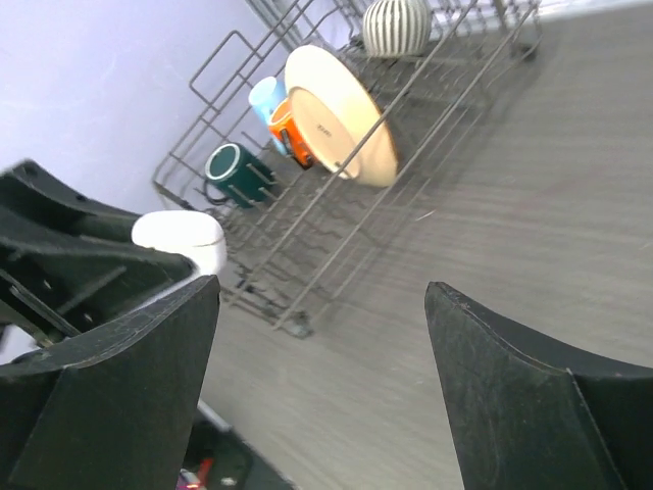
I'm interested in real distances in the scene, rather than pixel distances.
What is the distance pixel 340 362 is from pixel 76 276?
0.347 meters

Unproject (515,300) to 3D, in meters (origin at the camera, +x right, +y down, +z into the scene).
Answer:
(0.196, 0.059, 0.416)

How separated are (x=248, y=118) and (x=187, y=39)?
0.181 m

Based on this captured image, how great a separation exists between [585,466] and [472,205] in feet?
1.510

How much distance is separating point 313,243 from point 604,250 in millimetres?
378

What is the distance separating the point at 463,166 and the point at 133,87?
0.573m

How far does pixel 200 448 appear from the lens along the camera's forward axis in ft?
1.762

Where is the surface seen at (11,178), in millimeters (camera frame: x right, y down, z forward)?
(-185, -39, 231)

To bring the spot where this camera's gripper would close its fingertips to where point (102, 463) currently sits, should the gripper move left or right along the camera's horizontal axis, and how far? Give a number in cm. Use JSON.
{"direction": "left", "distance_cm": 4.1}

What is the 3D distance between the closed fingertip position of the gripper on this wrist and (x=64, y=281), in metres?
0.168

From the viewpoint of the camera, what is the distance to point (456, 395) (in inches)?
4.51

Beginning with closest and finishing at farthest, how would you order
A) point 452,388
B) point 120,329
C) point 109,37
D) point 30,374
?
1. point 30,374
2. point 120,329
3. point 452,388
4. point 109,37

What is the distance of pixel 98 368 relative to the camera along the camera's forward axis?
2.88 inches

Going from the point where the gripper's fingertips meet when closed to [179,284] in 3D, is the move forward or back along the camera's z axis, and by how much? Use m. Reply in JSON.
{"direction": "forward", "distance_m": 0.085}

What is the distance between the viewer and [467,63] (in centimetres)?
59.2

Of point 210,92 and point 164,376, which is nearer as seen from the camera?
point 164,376

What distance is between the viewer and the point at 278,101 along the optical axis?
640 mm

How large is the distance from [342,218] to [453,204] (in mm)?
173

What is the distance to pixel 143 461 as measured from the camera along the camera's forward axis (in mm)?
92

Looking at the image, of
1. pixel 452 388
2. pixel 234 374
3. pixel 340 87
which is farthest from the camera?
pixel 234 374

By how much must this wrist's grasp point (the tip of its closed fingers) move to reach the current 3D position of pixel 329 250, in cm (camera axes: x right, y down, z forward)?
(0.4, -0.9, 45.0)

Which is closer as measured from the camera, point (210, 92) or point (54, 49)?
point (54, 49)

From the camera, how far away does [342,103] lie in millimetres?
414

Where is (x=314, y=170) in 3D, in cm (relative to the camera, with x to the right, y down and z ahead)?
(-2.2, -12.3, 67.2)

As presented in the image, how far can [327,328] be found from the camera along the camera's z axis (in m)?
0.540

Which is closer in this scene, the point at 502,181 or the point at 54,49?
the point at 502,181

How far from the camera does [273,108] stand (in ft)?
2.101
